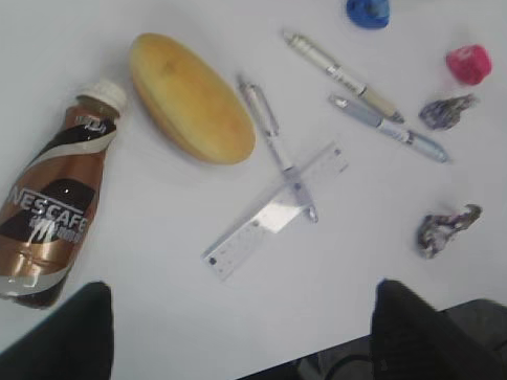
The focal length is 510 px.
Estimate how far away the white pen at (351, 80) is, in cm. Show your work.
Actual size: about 14.5 cm
Edges: (283, 30), (404, 120)
Apparent size = sqrt((404 - 283)^2 + (120 - 30)^2) = 151 px
Distance = focal length * actual size / apparent size = 510 * 14.5 / 151 = 49.0 cm
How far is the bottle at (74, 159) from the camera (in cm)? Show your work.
Actual size: about 15.9 cm
Edges: (7, 297), (112, 83)
Apparent size = sqrt((112 - 7)^2 + (297 - 83)^2) = 238 px
Distance = focal length * actual size / apparent size = 510 * 15.9 / 238 = 34.1 cm
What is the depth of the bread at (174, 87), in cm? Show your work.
Actual size: about 11.5 cm
Edges: (133, 45), (245, 158)
Apparent size = sqrt((245 - 133)^2 + (158 - 45)^2) = 159 px
Distance = focal length * actual size / apparent size = 510 * 11.5 / 159 = 36.9 cm
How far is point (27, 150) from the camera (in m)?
0.381
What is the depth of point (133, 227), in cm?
40.5
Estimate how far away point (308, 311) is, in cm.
45.4
